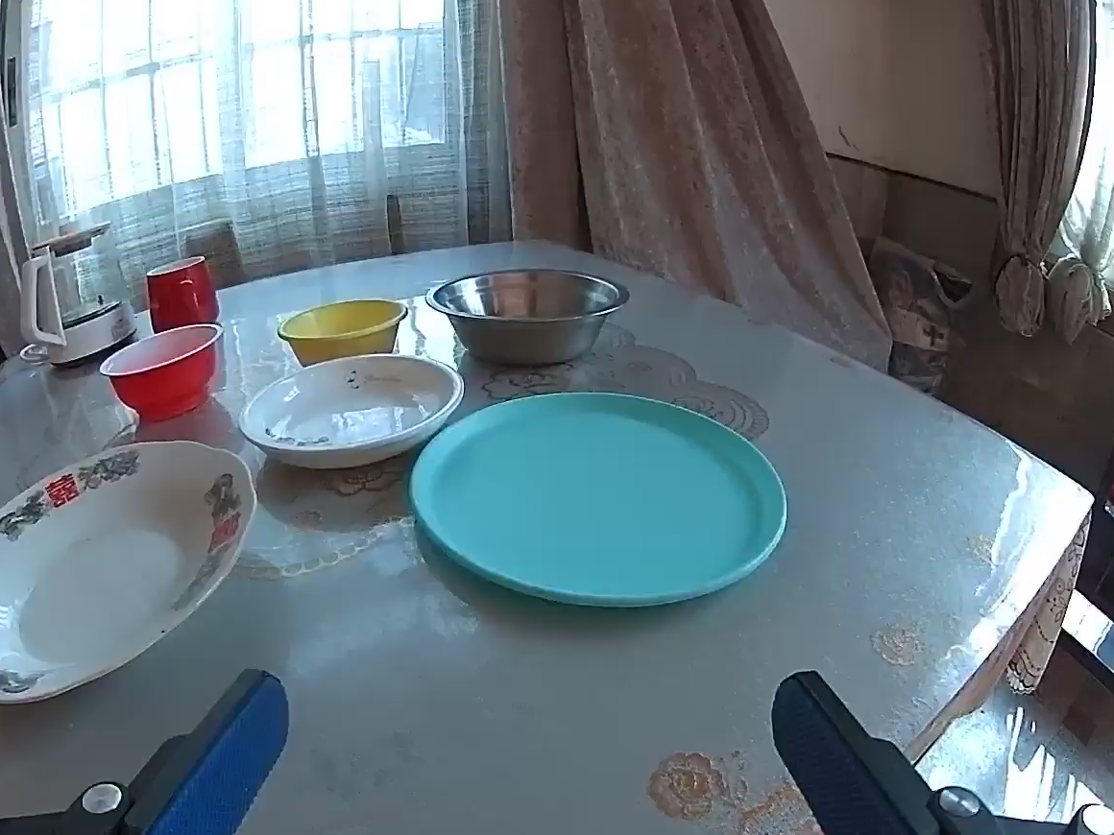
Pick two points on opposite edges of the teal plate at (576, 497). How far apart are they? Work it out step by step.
Physical span ≈ 20.1 cm
Opposite edges: (410, 491), (786, 507)
Apparent span = √((786 - 410)² + (507 - 491)²) = 376 px
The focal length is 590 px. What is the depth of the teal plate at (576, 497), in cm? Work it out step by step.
Distance from the camera = focal length · physical span / apparent span = 590 · 20.1 / 376 = 31.5 cm
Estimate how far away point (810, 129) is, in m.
1.112
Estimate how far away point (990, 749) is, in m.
0.872
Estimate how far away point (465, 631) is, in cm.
24.3
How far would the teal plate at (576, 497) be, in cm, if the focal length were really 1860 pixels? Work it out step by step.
Distance from the camera = focal length · physical span / apparent span = 1860 · 20.1 / 376 = 99.4 cm
